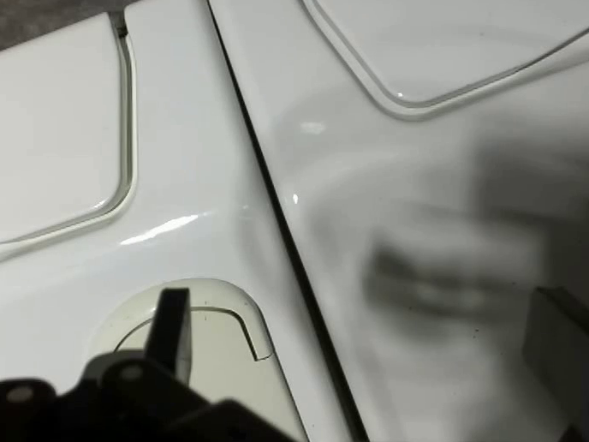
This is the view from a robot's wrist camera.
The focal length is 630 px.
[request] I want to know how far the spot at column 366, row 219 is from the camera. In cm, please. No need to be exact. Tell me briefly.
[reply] 41 cm or so.
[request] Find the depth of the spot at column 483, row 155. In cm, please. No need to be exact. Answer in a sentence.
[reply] It's roughly 41 cm from the lens.
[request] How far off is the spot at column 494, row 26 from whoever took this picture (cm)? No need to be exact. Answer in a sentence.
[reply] Its depth is about 41 cm.
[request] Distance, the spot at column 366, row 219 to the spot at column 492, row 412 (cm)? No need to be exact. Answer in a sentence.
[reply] They're about 17 cm apart.
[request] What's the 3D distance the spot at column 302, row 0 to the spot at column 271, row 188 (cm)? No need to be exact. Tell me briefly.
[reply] 13 cm or so.
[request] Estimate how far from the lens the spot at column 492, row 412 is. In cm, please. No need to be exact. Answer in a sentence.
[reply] It's roughly 46 cm from the lens.
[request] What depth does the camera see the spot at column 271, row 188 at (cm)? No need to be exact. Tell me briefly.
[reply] 42 cm or so.
